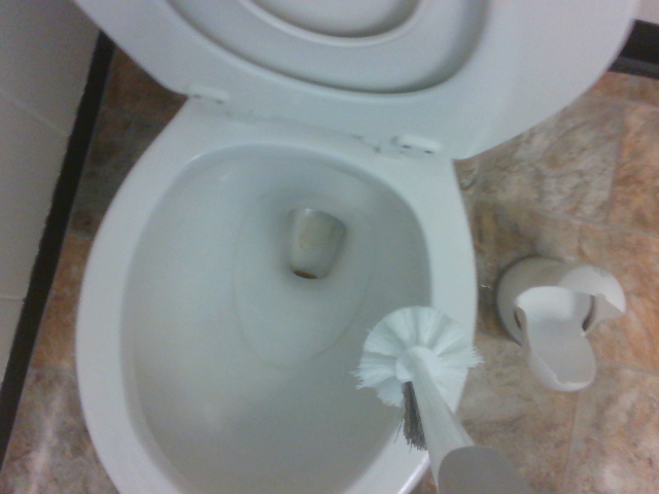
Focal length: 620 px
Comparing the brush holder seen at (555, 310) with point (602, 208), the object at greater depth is point (602, 208).
